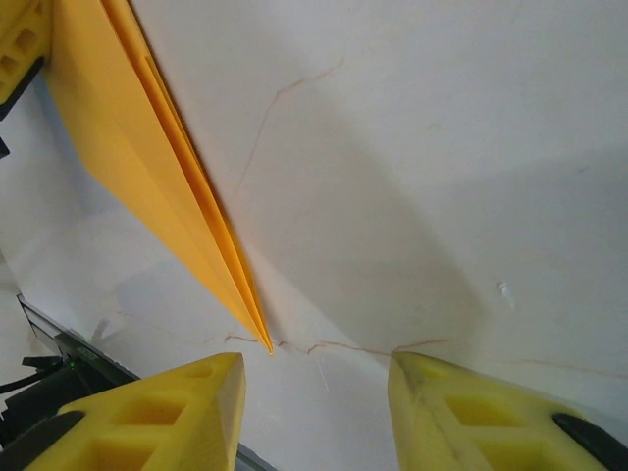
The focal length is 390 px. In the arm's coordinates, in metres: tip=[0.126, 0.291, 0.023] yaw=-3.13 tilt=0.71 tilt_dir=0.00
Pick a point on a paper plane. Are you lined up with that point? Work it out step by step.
Paper plane: pixel (147, 148)
Spot straight below the gripper: (352, 342)
Error right in the picture ≈ -0.088 m
Error up in the picture ≈ 0.039 m
Picture right, in the arm's axes = (cos(yaw), sin(yaw)) = (cos(-3.13), sin(-3.13)) = (-1.000, -0.012)
Picture up, in the arm's axes = (-sin(yaw), cos(yaw)) = (0.012, -1.000)
Move = error right × picture right + error up × picture up = -0.088 × (-1.000, -0.012) + 0.039 × (0.012, -1.000) = (0.088, -0.038) m
Target = tip + move = (0.126, 0.291) + (0.088, -0.038) = (0.214, 0.253) m
Distance to move = √(0.088² + (-0.038)²) = 0.096 m
Lined up (within 0.02 m)? 0.096 ≥ 0.02, so no
